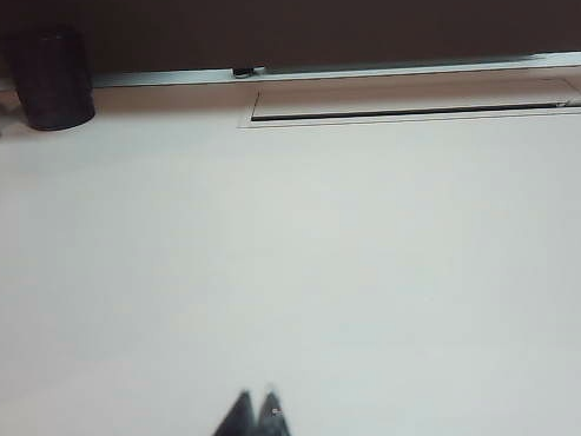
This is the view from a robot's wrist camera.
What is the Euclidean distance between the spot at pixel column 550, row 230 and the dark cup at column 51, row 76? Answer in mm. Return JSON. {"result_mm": 491}
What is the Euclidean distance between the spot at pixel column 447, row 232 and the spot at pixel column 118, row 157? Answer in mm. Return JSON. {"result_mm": 308}
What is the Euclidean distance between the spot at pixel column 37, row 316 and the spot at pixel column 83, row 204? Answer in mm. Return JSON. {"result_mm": 128}
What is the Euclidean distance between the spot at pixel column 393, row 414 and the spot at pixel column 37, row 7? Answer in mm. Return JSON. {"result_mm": 612}
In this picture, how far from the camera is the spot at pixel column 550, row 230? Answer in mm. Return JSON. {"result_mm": 352}
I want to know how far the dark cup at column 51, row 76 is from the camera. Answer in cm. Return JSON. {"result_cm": 55.6}
